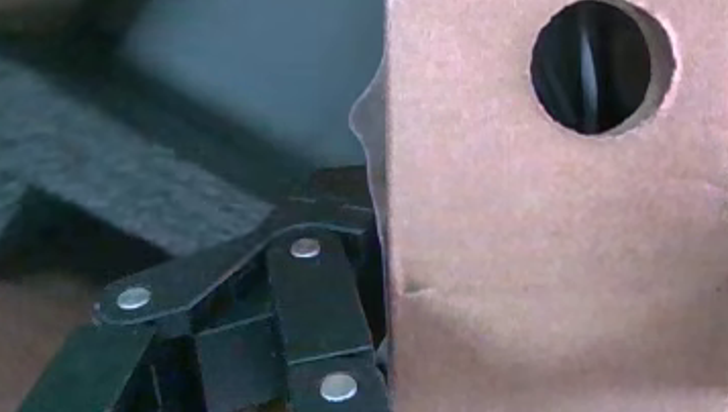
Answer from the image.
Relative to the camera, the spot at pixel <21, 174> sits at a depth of 40.9 cm.
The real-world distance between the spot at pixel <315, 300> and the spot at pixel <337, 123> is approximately 39.6 cm.
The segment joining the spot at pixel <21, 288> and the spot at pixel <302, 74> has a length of 17.2 cm.
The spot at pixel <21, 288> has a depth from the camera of 44.0 cm.
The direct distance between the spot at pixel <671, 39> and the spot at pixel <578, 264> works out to 3.3 cm.
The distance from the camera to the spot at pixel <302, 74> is 49.5 cm.
